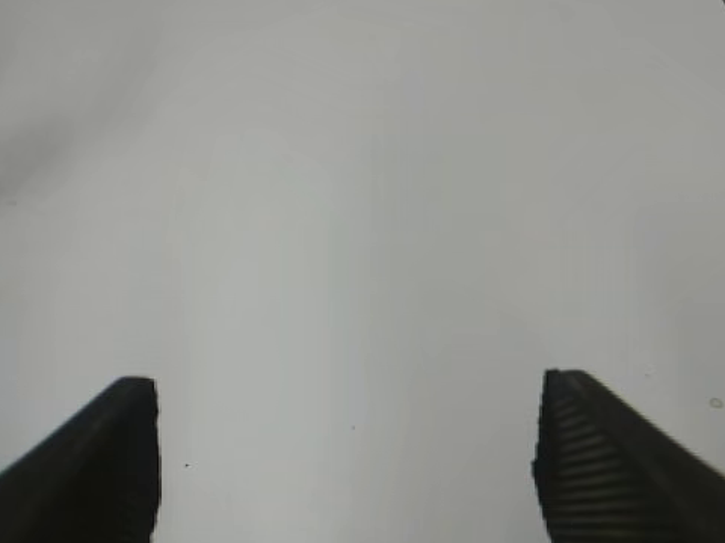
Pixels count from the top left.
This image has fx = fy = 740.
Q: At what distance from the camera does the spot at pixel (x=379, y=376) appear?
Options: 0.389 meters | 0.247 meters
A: 0.389 meters
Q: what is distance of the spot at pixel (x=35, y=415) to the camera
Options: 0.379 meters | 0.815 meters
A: 0.379 meters
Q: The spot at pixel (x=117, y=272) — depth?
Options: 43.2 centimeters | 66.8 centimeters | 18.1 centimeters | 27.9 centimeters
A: 43.2 centimeters
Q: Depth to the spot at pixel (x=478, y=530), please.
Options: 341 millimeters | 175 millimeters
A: 341 millimeters
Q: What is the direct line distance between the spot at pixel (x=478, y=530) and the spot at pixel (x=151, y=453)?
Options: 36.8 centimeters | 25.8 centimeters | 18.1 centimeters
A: 25.8 centimeters
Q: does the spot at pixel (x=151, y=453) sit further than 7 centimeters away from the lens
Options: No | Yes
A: Yes
